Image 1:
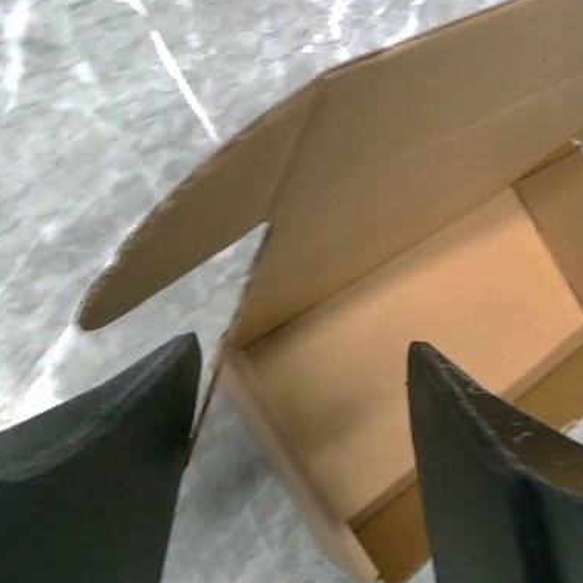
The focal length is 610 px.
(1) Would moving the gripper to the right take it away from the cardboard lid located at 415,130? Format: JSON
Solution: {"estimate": false}
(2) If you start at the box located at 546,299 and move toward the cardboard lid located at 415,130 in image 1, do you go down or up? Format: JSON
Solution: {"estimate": "up"}
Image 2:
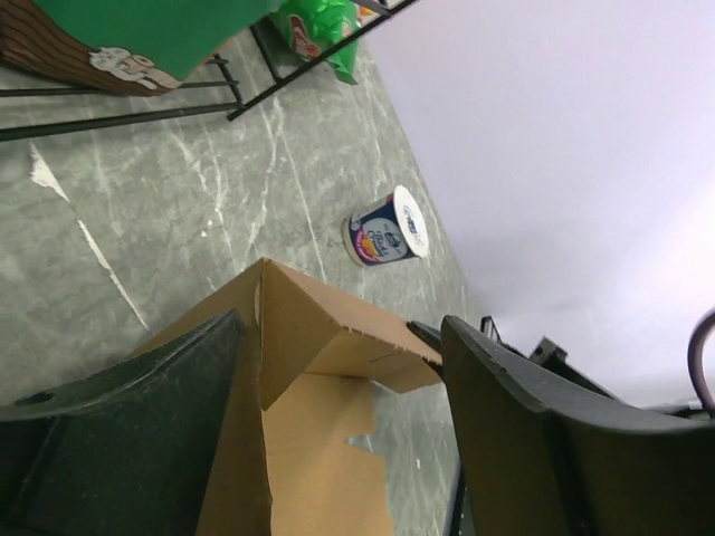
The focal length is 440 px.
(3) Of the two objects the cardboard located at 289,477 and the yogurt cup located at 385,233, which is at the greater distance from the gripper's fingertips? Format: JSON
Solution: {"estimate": "yogurt cup"}
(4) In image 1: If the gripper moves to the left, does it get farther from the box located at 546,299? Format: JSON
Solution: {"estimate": true}
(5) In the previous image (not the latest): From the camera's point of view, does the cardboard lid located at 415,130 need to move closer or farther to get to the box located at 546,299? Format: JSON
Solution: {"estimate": "farther"}
